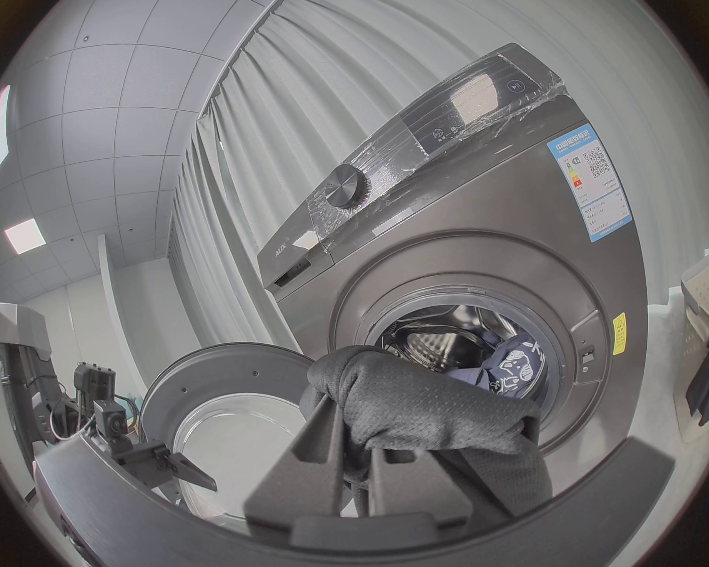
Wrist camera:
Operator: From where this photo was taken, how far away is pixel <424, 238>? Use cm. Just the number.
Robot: 23.4
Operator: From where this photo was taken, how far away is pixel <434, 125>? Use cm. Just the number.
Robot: 17.8
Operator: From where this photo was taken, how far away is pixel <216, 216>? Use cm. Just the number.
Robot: 134.3
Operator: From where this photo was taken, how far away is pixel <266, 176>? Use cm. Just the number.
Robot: 109.7
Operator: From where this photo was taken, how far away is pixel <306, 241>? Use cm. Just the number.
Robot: 32.5
